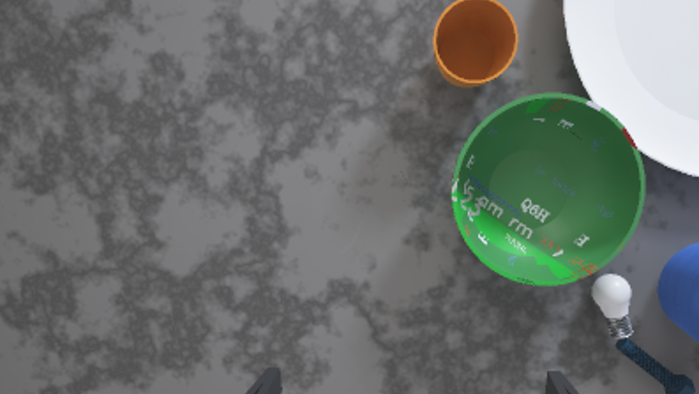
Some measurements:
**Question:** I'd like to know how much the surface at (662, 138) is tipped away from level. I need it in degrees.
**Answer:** about 19 deg

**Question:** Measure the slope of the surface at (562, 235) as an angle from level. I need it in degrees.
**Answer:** about 38 deg

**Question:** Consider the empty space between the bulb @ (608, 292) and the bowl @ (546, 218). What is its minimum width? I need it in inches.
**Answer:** about 1 inch

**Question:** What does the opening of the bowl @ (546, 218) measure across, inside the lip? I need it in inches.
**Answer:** about 4 inches

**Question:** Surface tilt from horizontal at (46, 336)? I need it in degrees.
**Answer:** about 0 deg

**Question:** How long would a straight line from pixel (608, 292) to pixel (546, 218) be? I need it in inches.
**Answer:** about 2 inches

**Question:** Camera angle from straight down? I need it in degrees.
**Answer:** about 7 deg

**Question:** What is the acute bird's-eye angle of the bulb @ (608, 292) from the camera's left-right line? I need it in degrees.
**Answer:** about 73 deg

